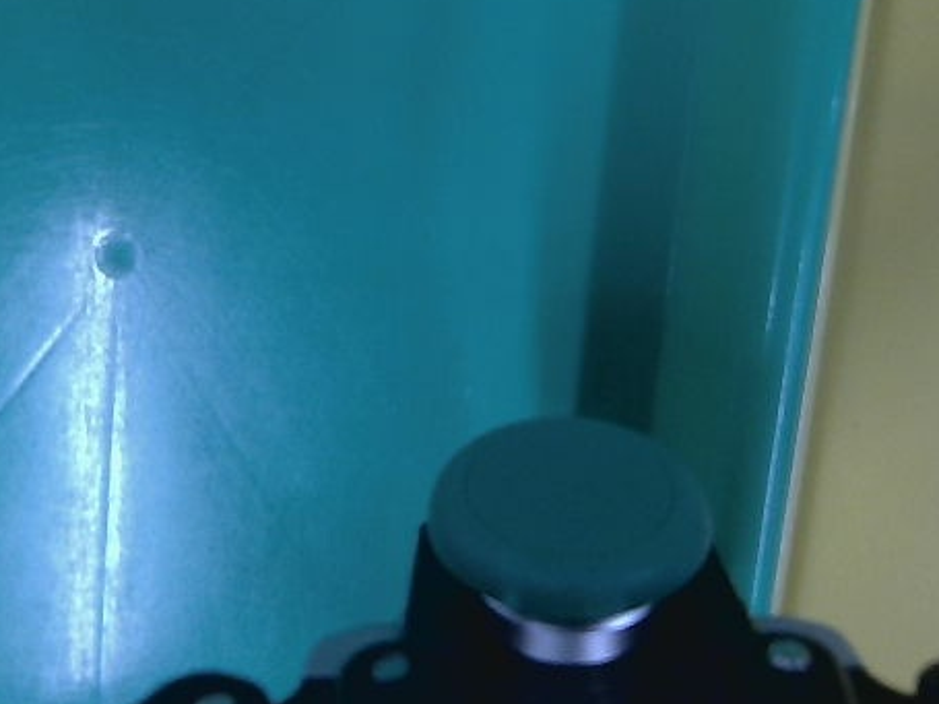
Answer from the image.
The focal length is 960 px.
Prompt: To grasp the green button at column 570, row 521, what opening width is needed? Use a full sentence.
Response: The physical width of the green button at column 570, row 521 comes out to 4 centimetres.

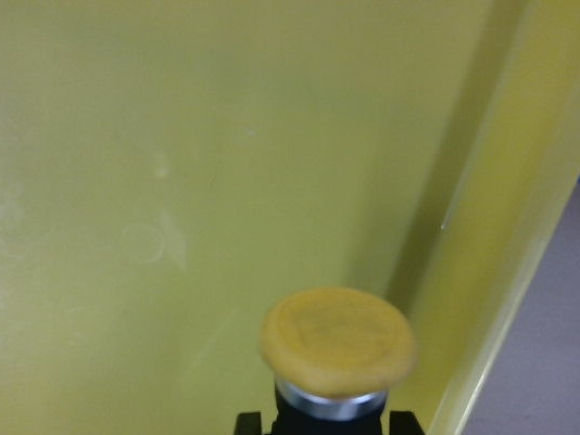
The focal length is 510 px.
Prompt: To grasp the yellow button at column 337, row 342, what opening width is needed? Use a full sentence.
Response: The physical width of the yellow button at column 337, row 342 comes out to 4 centimetres.

